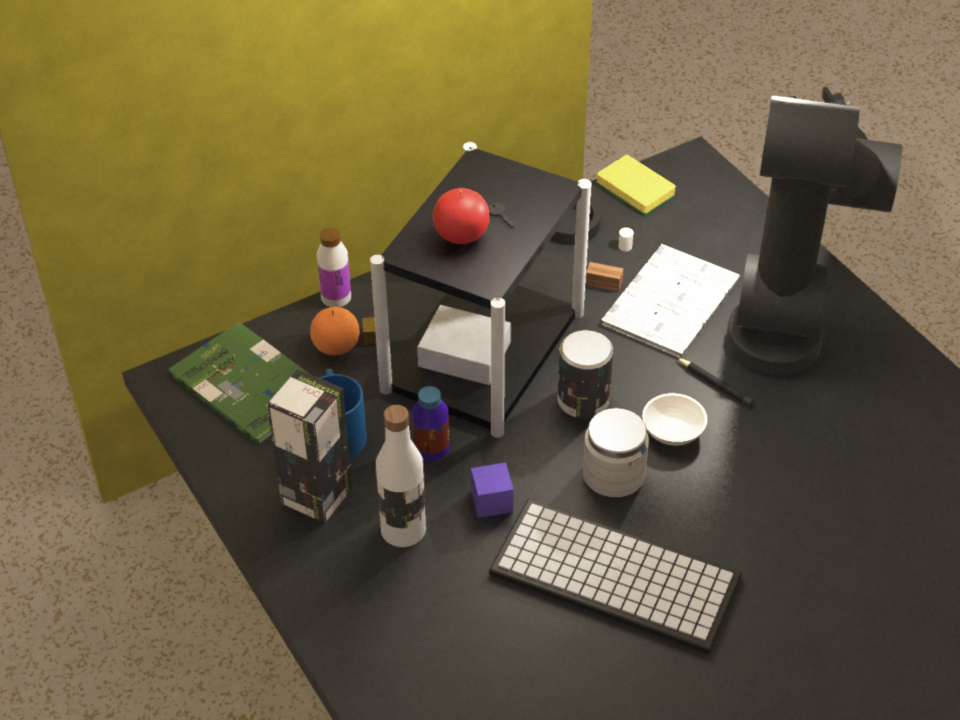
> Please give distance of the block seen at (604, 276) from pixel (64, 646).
The distance is about 1.17 m.
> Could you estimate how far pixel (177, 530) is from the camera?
Maybe 3.03 m.
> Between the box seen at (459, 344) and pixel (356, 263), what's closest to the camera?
Closer: the box seen at (459, 344)
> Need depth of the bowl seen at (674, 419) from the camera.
Close to 2.31 m.
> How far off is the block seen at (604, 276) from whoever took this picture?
Roughly 2.48 m from the viewpoint.
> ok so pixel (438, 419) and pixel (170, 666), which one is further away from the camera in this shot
Pixel (170, 666) sits farther back.
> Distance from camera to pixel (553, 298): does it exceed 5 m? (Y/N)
N
